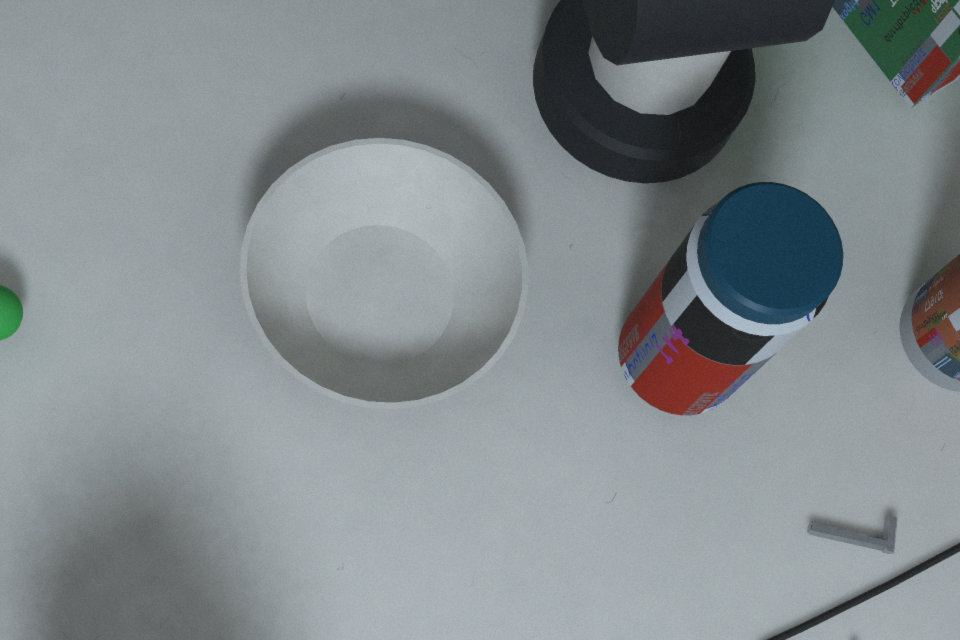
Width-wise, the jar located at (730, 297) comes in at 5.9 cm.
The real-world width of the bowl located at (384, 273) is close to 13.1 cm.
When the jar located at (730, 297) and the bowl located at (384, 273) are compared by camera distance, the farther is the bowl.
